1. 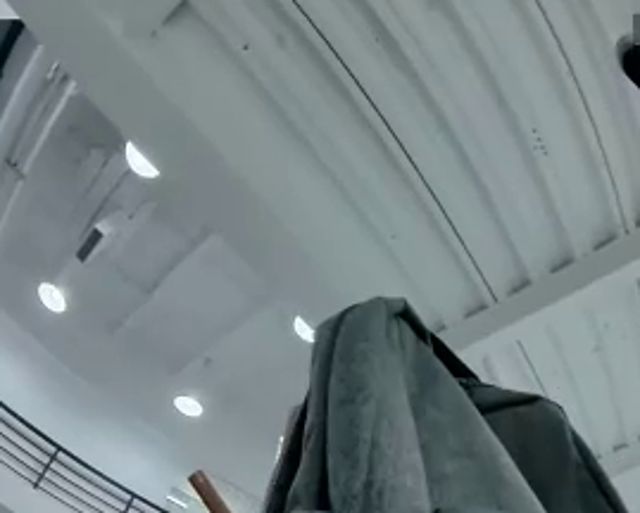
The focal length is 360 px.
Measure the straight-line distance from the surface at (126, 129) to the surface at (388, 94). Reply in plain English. distance from the surface at (126, 129) to the surface at (388, 94) is roughly 0.92 metres
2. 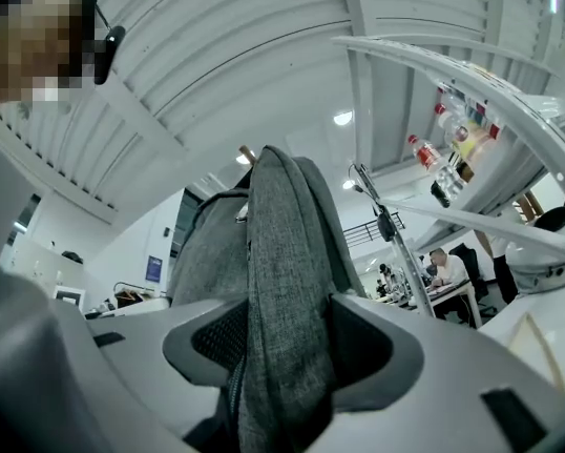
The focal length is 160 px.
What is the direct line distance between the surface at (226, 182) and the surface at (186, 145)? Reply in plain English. The 3D distance between the surface at (226, 182) and the surface at (186, 145) comes to 3.08 metres.
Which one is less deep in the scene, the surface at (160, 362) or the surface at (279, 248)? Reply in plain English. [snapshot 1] Of the surface at (279, 248) and the surface at (160, 362), the one nearer the lens is the surface at (279, 248).
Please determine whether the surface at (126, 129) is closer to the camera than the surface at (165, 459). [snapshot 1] Yes
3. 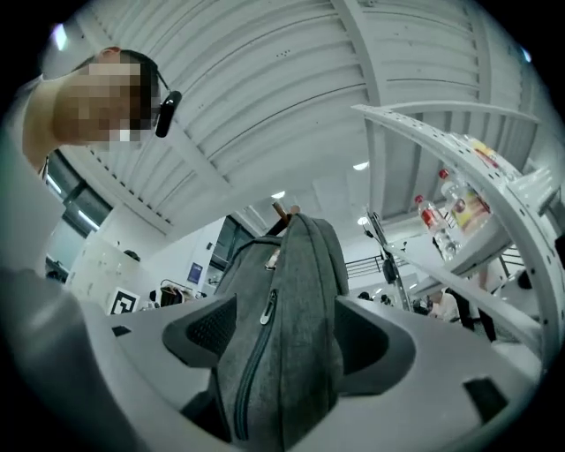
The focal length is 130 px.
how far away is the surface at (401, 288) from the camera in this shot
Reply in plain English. The image puts the surface at (401, 288) at a depth of 0.43 metres.
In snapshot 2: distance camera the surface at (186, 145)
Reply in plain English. The distance between the lens and the surface at (186, 145) is 1.34 metres.
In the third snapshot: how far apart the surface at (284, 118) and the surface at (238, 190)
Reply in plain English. A string stretched from the surface at (284, 118) to the surface at (238, 190) would measure 0.90 metres.
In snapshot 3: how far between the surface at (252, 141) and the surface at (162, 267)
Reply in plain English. The distance separating the surface at (252, 141) and the surface at (162, 267) is roughly 2.72 metres.
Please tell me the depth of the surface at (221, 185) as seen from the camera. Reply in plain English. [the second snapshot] Along the camera's viewing axis, the surface at (221, 185) is 4.05 metres out.
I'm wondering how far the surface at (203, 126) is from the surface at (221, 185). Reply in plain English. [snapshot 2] distance from the surface at (221, 185) to the surface at (203, 126) is roughly 2.98 metres
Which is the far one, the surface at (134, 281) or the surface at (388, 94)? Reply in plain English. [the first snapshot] Between the surface at (388, 94) and the surface at (134, 281), the one that lies farther from the camera is the surface at (134, 281).
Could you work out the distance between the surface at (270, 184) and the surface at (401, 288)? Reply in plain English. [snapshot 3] Between the surface at (270, 184) and the surface at (401, 288), the distance is 1.36 metres.
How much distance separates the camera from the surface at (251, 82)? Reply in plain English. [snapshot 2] Along the camera's viewing axis, the surface at (251, 82) is 0.97 metres out.
